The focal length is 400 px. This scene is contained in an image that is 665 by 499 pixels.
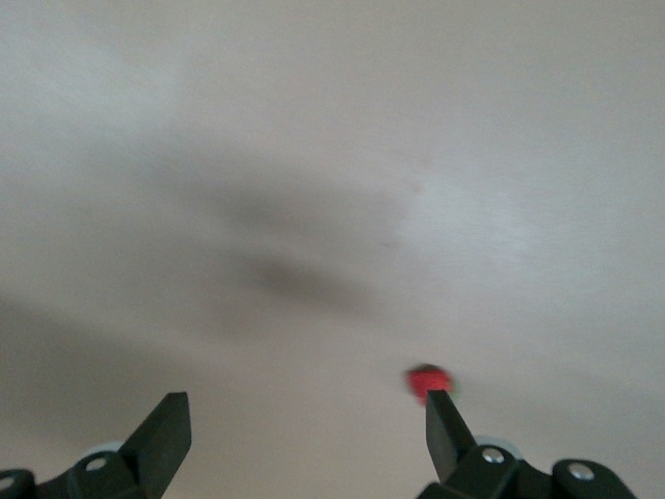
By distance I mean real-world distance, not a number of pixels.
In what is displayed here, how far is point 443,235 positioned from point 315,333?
128 mm

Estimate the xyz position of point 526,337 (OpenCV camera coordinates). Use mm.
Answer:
(149, 67, 312)

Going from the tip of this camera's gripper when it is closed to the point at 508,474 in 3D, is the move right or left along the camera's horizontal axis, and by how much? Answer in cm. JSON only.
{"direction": "right", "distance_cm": 5.3}

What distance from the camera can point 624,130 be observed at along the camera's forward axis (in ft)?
0.948

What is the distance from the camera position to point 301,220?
1.040 ft

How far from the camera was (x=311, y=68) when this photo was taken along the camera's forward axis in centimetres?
30.3

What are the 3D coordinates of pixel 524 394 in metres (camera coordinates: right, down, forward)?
(0.151, 0.114, 0.318)

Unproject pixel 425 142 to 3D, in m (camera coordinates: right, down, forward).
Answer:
(0.068, -0.082, 0.303)

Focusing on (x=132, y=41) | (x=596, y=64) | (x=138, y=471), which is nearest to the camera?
(x=138, y=471)

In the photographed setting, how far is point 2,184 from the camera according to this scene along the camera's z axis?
1.096ft

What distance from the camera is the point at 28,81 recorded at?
0.322 meters

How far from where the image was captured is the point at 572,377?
312 millimetres

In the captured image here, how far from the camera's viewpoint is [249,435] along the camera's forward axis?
34.1 centimetres

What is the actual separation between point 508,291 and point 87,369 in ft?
1.177

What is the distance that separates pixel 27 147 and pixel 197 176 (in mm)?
147

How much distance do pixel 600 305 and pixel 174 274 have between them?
1.106 ft

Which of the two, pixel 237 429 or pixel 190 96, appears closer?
pixel 190 96

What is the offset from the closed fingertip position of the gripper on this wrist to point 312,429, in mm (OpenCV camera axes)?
(-8, 91, 174)

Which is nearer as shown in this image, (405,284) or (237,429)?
(405,284)

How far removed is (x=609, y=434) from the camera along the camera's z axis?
31.5 centimetres

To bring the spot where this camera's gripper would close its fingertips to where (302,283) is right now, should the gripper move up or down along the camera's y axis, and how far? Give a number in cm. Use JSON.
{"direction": "up", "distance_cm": 3.4}

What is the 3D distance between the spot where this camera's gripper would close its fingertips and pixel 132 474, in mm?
71

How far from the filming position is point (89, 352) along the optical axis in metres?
0.345

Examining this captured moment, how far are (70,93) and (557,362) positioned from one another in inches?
17.42

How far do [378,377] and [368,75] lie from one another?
0.236 m

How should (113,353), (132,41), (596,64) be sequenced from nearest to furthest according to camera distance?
1. (596,64)
2. (132,41)
3. (113,353)

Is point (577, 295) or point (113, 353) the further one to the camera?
point (113, 353)
